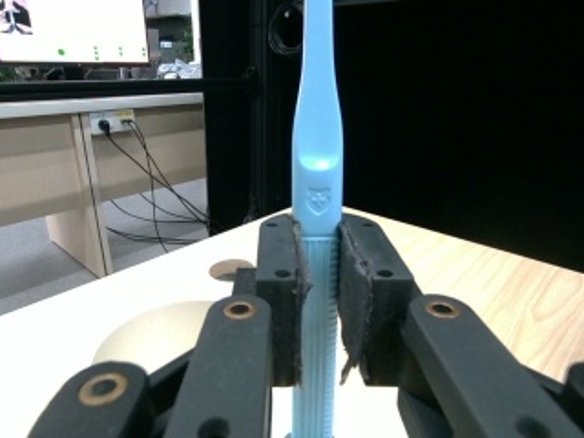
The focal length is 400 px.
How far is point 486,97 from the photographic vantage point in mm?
821

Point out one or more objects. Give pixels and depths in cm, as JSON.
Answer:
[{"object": "cup", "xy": [157, 336], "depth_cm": 19.1}]

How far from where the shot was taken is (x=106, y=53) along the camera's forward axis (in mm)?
1662

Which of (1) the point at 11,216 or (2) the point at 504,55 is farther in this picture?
(1) the point at 11,216

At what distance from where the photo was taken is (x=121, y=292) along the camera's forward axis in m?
0.38

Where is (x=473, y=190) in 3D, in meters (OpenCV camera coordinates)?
(0.396, -0.062, 0.869)

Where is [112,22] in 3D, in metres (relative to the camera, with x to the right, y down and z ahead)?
(-0.755, -0.824, 1.640)

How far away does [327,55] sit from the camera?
92 mm

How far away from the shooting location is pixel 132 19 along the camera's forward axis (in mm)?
1686

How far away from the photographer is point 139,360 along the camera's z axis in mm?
186

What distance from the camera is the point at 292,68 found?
129.6cm

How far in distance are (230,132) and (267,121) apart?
16.9 cm

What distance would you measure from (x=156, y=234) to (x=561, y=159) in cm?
176.5

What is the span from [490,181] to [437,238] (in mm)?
424

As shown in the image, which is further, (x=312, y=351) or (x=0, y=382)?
(x=0, y=382)

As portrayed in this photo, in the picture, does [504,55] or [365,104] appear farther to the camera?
[365,104]

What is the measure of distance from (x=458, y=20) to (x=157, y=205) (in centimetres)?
178.0

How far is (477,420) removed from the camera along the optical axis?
0.157 feet
